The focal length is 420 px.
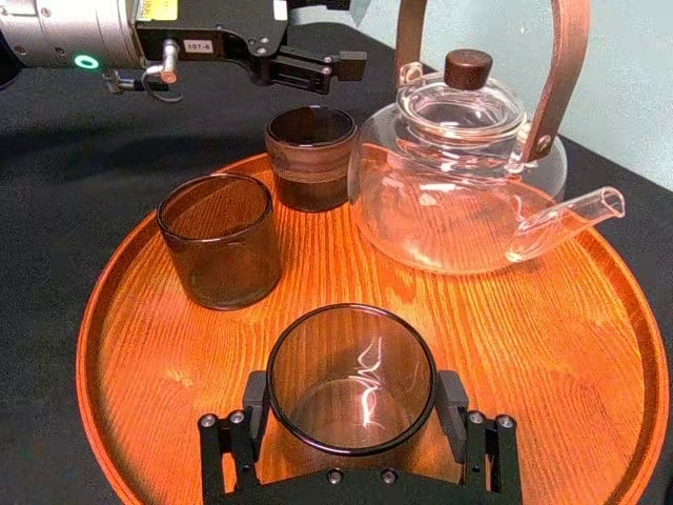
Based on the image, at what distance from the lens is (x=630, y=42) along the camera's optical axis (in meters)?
0.347

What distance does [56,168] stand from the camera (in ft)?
1.314

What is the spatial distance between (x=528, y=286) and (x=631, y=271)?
76mm

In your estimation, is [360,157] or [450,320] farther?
[360,157]

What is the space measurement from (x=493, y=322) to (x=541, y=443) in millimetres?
73

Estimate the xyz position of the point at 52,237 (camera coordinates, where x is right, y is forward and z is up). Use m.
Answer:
(-0.226, 0.323, 0.017)

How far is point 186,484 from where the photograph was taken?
185 mm

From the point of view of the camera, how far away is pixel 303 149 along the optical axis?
294 mm

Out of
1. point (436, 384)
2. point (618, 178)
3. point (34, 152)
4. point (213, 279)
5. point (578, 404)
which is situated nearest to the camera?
point (436, 384)

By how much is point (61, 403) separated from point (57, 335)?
0.171ft

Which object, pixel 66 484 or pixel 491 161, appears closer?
pixel 66 484

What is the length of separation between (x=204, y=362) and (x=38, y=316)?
12.4 centimetres

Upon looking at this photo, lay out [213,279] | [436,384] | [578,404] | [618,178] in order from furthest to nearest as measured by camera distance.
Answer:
[618,178] → [213,279] → [578,404] → [436,384]

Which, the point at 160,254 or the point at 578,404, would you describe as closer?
the point at 578,404

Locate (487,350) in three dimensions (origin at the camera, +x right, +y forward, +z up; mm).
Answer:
(84, 234, -52)

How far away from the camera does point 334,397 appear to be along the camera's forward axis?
0.197 metres

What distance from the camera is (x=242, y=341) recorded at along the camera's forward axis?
0.798ft

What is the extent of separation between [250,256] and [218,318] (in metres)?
0.046

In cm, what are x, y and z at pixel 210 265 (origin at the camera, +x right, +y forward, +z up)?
(-7.3, 23.8, -0.4)

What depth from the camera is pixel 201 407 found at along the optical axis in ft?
0.697

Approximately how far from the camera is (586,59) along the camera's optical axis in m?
0.384

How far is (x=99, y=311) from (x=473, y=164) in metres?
0.239

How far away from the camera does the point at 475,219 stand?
0.781 ft
